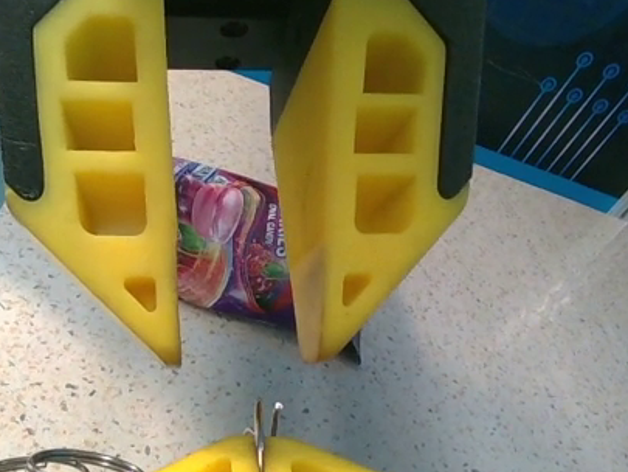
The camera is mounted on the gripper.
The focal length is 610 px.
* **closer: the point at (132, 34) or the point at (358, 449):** the point at (132, 34)
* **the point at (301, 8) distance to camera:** 12 centimetres
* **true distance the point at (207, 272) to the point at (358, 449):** 13 centimetres
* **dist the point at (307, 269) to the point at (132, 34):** 5 centimetres
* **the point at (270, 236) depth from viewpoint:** 38 centimetres
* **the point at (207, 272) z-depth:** 35 centimetres
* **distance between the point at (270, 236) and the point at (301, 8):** 26 centimetres
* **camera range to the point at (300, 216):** 12 centimetres
